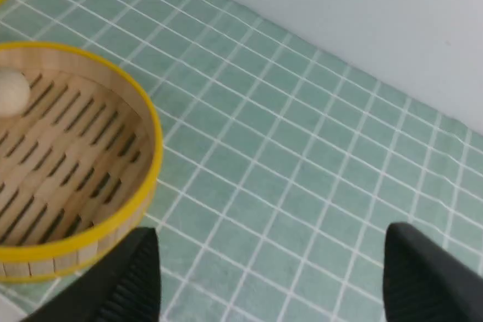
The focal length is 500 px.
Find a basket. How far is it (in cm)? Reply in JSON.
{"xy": [25, 250], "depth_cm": 37.8}
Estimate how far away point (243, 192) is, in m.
0.538
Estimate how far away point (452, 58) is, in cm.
63.2
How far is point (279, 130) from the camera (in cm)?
60.2
